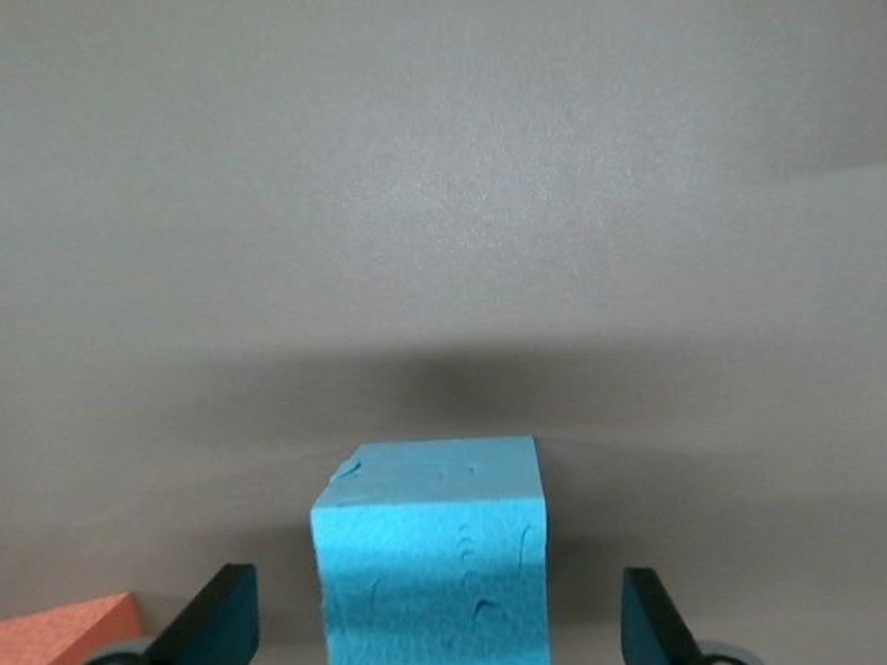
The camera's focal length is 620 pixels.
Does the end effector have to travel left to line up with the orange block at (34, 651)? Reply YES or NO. YES
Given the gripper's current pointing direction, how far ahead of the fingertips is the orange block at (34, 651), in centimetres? approximately 2.1 centimetres
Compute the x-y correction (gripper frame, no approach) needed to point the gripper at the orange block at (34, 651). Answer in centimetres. 12.7 centimetres to the left / 3.3 centimetres down
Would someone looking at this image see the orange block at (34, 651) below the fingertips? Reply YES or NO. YES
